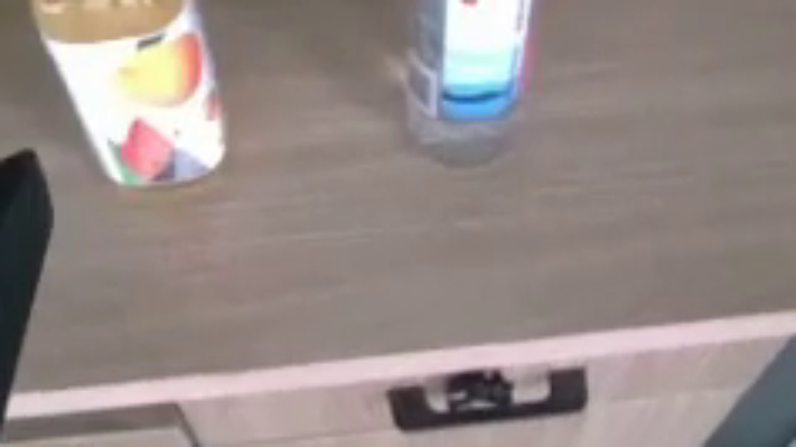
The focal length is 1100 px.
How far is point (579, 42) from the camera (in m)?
0.59
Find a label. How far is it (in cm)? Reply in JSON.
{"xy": [139, 78], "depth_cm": 45.5}
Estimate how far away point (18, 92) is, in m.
0.57
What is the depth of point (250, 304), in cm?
51.7
